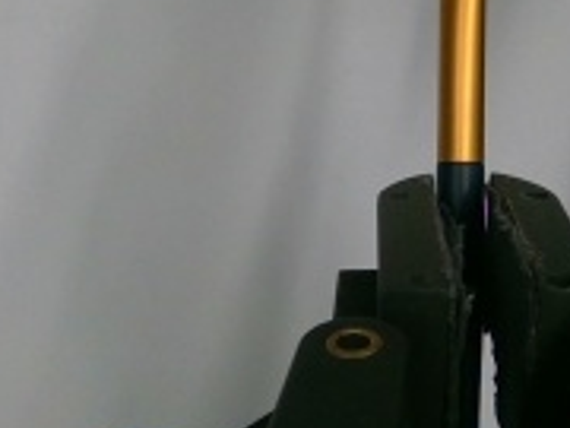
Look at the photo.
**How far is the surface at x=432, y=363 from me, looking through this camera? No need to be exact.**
roughly 8cm

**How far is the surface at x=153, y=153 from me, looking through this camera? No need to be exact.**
roughly 22cm

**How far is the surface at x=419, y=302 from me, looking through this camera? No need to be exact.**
roughly 7cm

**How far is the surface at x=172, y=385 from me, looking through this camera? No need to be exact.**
roughly 20cm

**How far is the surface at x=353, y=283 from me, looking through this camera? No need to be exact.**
roughly 9cm

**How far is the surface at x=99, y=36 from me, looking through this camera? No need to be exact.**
roughly 23cm

